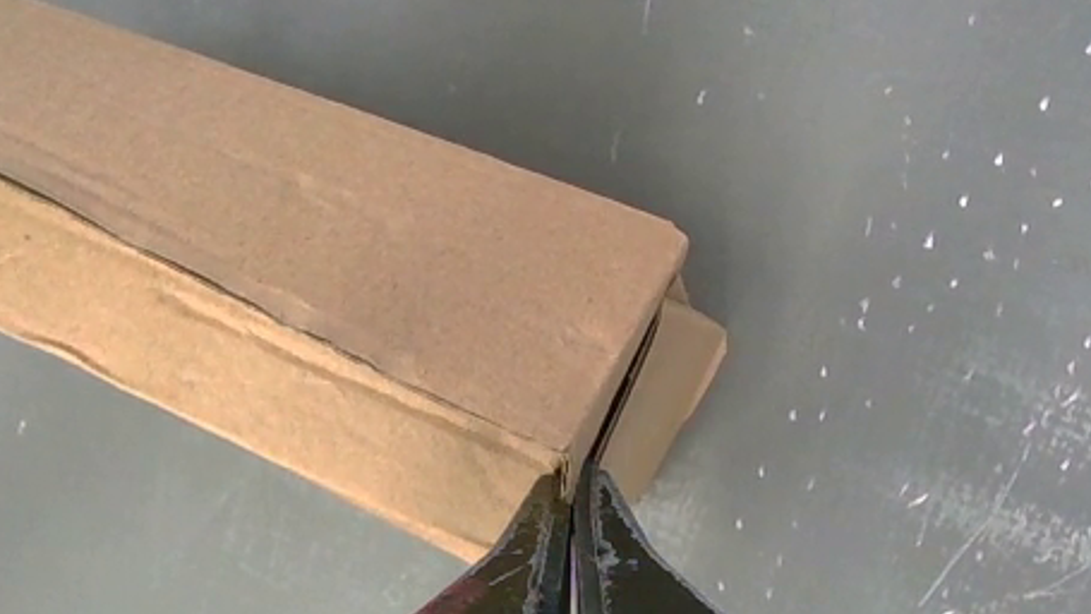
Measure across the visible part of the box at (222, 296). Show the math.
Actual span ≈ 6.1 cm
Edge pixels: (181, 413), (296, 93)
Span in the image = √((296 - 181)² + (413 - 93)²) = 340 px
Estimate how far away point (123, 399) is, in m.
0.27
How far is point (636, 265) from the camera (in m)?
0.16
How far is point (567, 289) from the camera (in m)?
0.15
